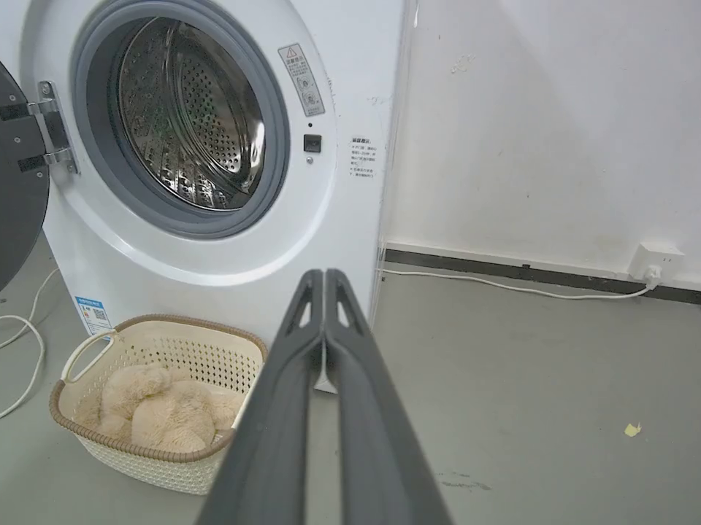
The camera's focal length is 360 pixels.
The point at (28, 178) — depth in inches? Just the number.
18.8
Depth difference? the point at (699, 105) vs. the point at (51, 426). Measure in inches. Just the number.
8.2
Need the farther of the point at (220, 372) and the point at (537, 300) from the camera.
point at (537, 300)
How far is the point at (699, 105) located from the point at (537, 300) in inches? Just the number.
21.5
What distance separates the point at (657, 188) from the camera in inches? Just the number.
35.2
What's the z-distance of the point at (504, 306) from the camera in inches? Just the number.
38.6
what is distance between the point at (504, 306) and the point at (220, 372)
Measure in inches. Just the number.
28.6
Estimate the true distance between the point at (657, 188) and the point at (51, 426). Measure in inches. Just the number.
54.5
